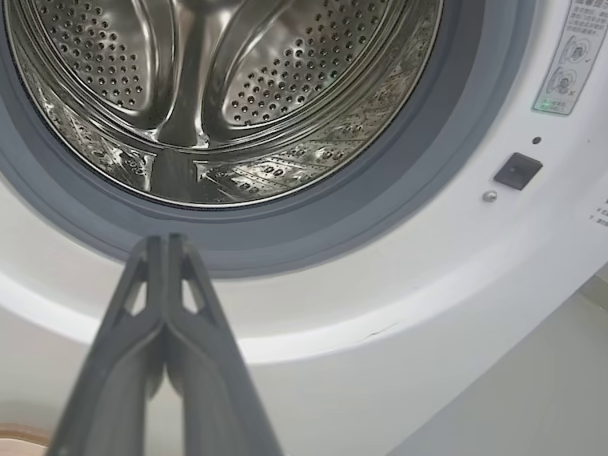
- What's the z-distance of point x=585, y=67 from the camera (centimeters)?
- Roughly 33.1 centimeters from the viewpoint.
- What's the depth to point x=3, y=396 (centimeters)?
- Roughly 41.2 centimeters from the viewpoint.
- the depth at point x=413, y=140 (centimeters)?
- It's about 36.4 centimeters away.
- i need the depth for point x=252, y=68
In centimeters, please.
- 67.6 centimeters.
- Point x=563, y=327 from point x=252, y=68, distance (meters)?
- 1.035 meters or so.
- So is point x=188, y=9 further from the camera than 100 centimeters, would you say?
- no
